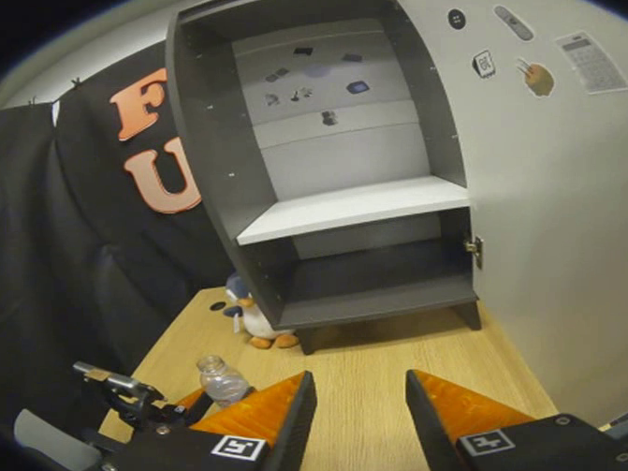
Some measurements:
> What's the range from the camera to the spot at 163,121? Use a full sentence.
The spot at 163,121 sits 79.7 cm from the camera.
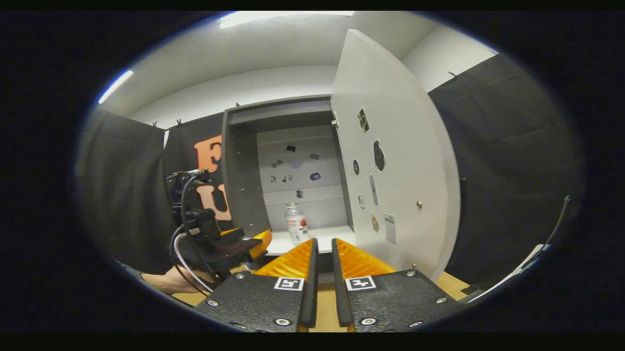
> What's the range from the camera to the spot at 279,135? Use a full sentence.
The spot at 279,135 sits 82.7 cm from the camera.
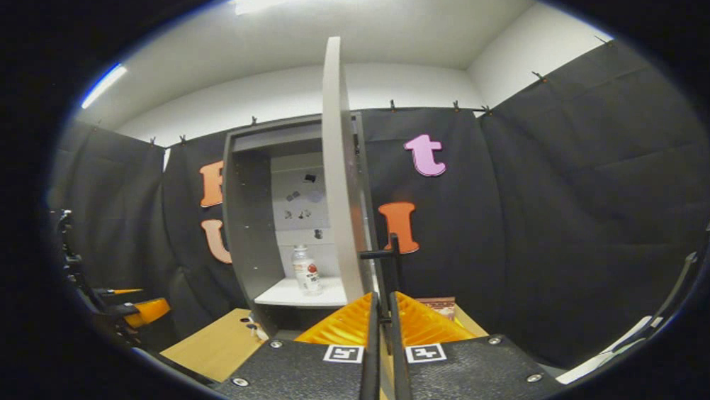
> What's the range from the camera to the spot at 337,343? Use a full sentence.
The spot at 337,343 sits 7.5 cm from the camera.
